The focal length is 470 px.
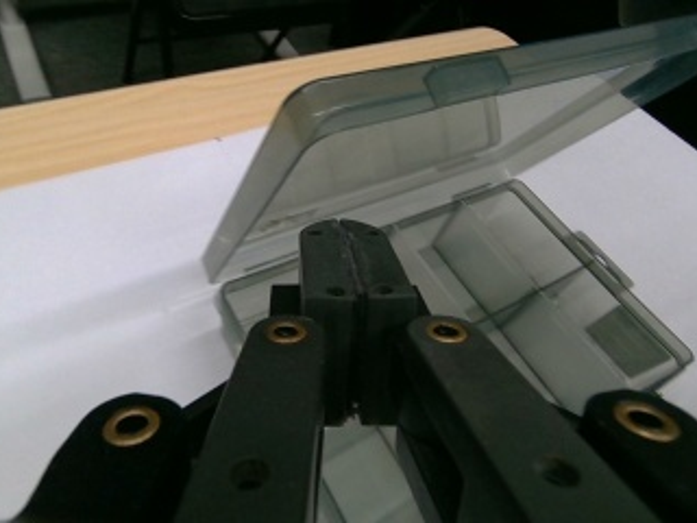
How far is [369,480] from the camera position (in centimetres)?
21.0

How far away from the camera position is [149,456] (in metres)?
0.054

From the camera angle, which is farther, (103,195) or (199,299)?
(103,195)

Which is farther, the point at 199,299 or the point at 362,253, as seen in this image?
the point at 199,299

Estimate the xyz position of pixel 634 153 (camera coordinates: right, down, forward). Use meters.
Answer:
(0.244, -0.092, 0.426)

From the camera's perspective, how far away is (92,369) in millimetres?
206

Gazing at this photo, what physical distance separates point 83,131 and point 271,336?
12.33 inches

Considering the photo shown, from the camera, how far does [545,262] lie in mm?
289

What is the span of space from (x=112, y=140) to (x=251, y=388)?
0.313m

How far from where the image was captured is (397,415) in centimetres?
8.7

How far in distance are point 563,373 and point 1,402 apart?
0.264m

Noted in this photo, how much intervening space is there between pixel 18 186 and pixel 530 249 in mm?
301

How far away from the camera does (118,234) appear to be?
25.1 cm

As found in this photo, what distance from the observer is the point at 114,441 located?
5.6 cm

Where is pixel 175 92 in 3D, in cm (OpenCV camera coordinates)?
(-13.7, -13.4, 36.2)

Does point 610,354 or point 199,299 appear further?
point 610,354

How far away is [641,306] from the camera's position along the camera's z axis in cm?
26.0
